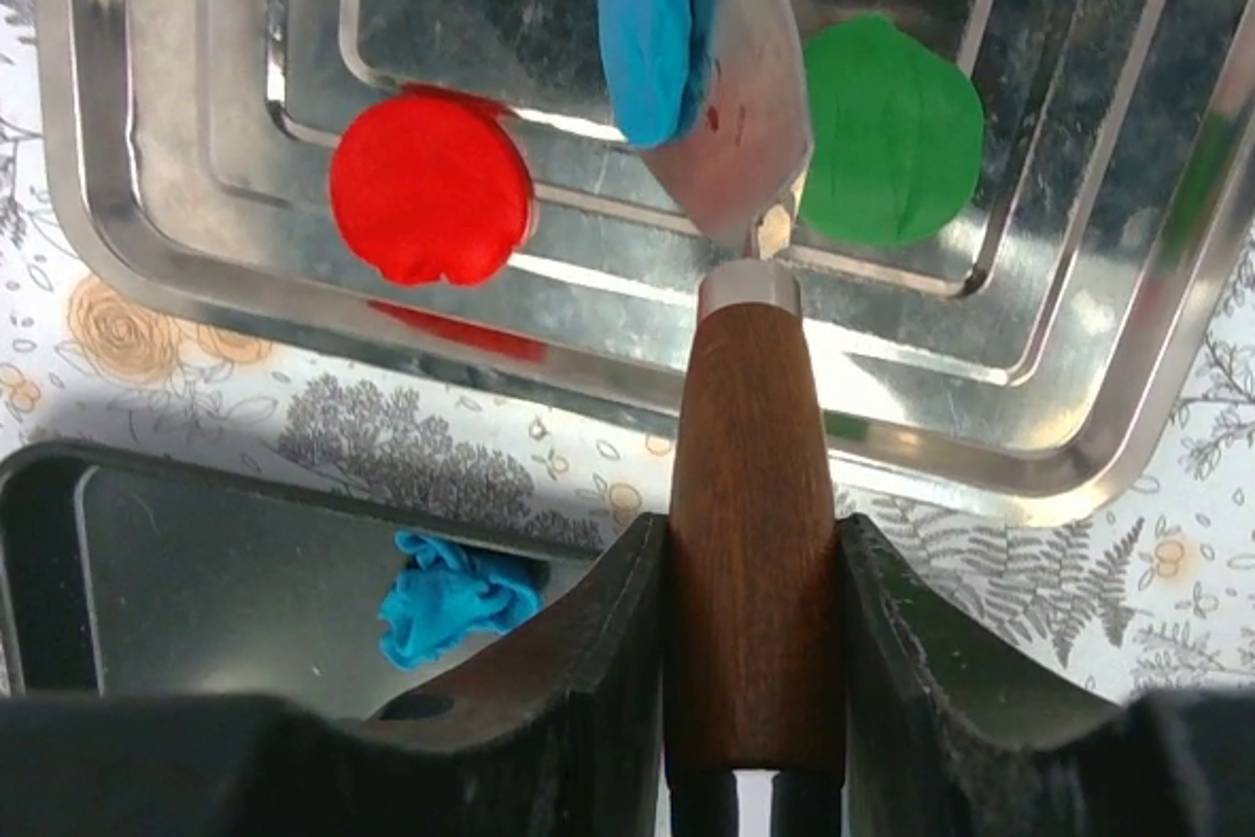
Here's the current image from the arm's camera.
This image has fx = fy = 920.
The physical width of the brown handle located at (752, 657) comes out to 2 cm.
Along the camera's viewing axis, the brown handle located at (752, 657) is 11 cm out.
